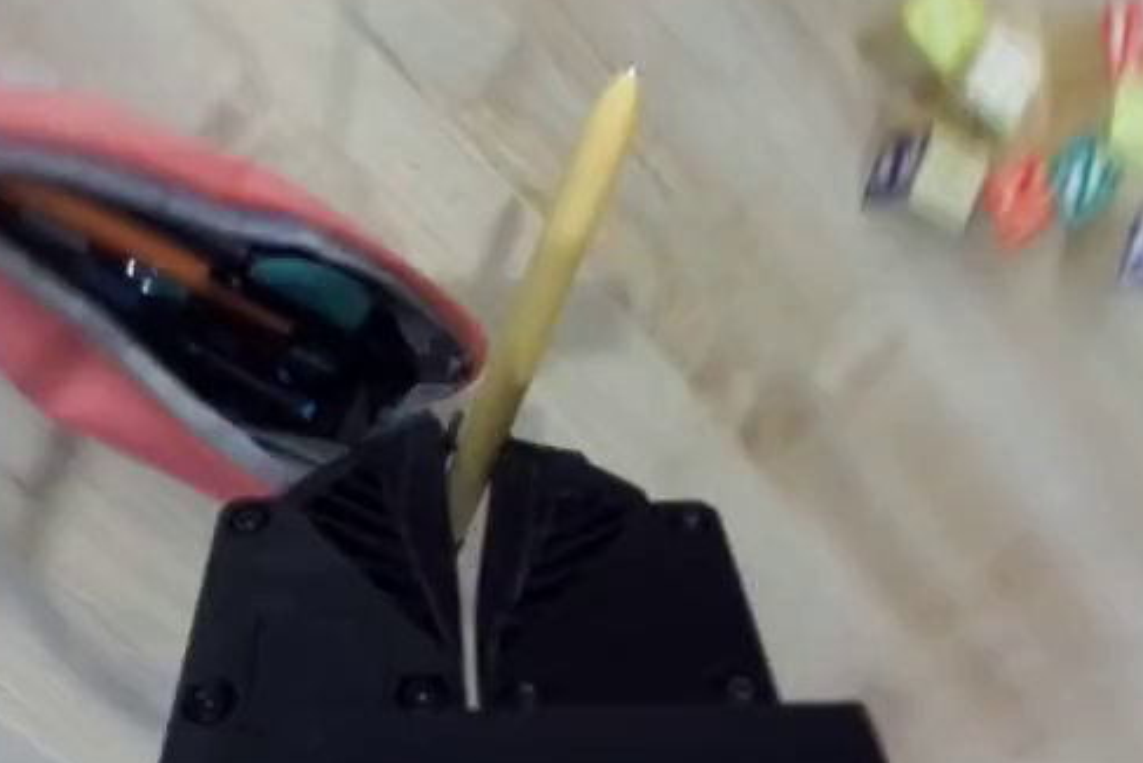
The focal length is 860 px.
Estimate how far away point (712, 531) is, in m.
0.148
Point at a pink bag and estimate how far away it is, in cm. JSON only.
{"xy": [231, 369], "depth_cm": 29.4}
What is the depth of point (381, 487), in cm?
16.4
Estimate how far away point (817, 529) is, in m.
0.393
